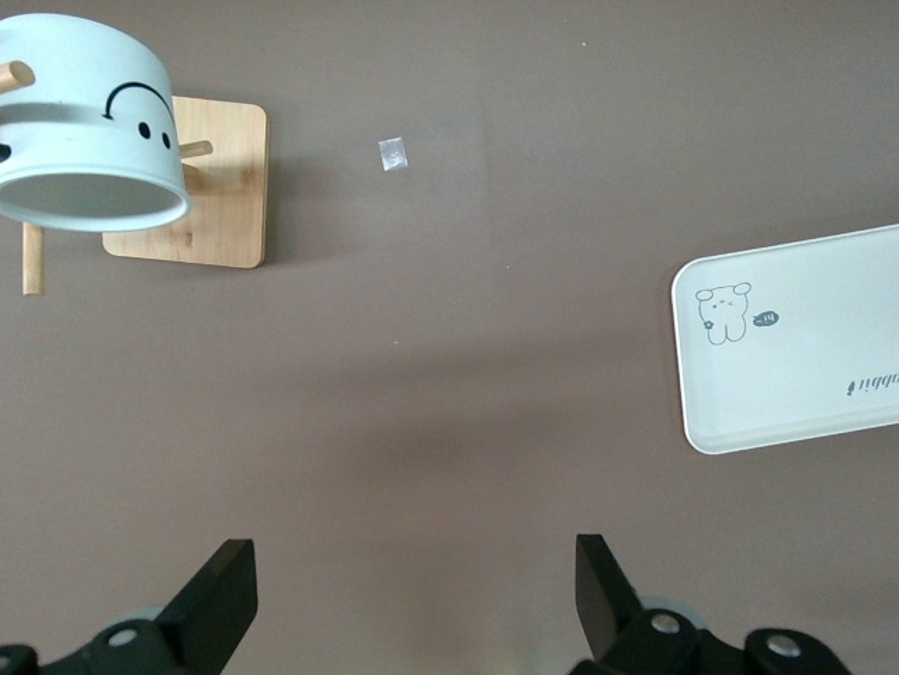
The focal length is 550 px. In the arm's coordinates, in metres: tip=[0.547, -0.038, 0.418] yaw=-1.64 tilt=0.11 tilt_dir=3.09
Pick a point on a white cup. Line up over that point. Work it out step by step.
White cup: pixel (89, 137)
Where the gripper would land: (443, 323)
Offset right in the picture: about -0.166 m
Offset up in the picture: about 0.145 m
Picture right, in the arm's axes = (cos(yaw), sin(yaw)) = (cos(-1.64), sin(-1.64)) = (-0.069, -0.998)
Picture up, in the arm's axes = (-sin(yaw), cos(yaw)) = (0.998, -0.069)
Move = offset right * picture right + offset up * picture up = -0.166 * (-0.069, -0.998) + 0.145 * (0.998, -0.069) = (0.156, 0.156) m
Goal = tip + move = (0.547, -0.038) + (0.156, 0.156) = (0.703, 0.118) m
Distance to move = sqrt(0.156^2 + 0.156^2) = 0.221 m
Lined up already (within 0.02 m)? 0.221 >= 0.02, so no
